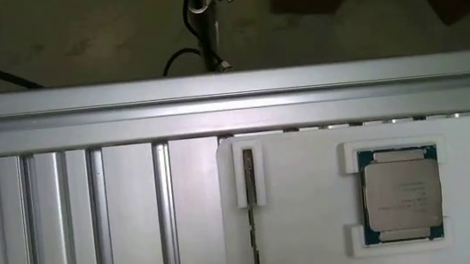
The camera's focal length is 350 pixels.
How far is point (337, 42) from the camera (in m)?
1.067
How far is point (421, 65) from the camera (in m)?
0.214
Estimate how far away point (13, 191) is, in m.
0.206
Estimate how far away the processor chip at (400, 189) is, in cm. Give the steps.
Real size ≈ 5.1 cm
Opposite edges: (397, 149), (405, 240)
Size in pixels = √((405 - 397)² + (240 - 149)²) = 91 px
Distance = focal length · real size / size in pixels = 350 · 5.1 / 91 = 19.6 cm
